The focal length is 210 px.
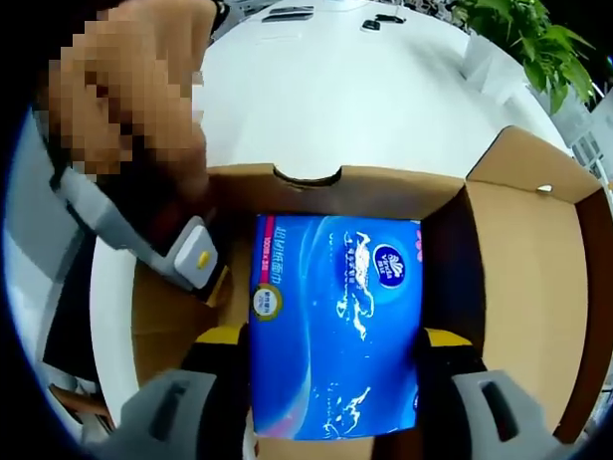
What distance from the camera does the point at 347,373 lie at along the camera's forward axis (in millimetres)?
80

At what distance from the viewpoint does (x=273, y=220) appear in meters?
0.11

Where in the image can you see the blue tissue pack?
[334, 325]

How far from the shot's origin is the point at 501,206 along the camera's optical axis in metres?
0.07

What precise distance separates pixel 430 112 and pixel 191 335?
0.36 m

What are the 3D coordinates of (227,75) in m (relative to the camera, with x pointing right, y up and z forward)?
(-0.141, 0.262, 0.268)

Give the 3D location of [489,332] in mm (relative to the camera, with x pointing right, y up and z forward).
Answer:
(76, -43, 55)

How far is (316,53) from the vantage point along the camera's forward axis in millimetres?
278

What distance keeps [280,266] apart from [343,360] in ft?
0.18

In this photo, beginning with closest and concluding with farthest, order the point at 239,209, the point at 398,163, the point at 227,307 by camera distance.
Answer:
the point at 239,209, the point at 227,307, the point at 398,163

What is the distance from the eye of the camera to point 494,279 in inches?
2.43

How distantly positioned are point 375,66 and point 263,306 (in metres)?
0.38

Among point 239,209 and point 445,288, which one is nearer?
point 445,288

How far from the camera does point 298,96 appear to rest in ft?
0.76

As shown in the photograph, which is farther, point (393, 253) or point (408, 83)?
point (408, 83)

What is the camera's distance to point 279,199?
10.4 centimetres

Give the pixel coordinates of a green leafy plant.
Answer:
[523, 41]

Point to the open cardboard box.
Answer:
(523, 290)

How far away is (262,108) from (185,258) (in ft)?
0.74

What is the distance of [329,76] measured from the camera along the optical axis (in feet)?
0.81
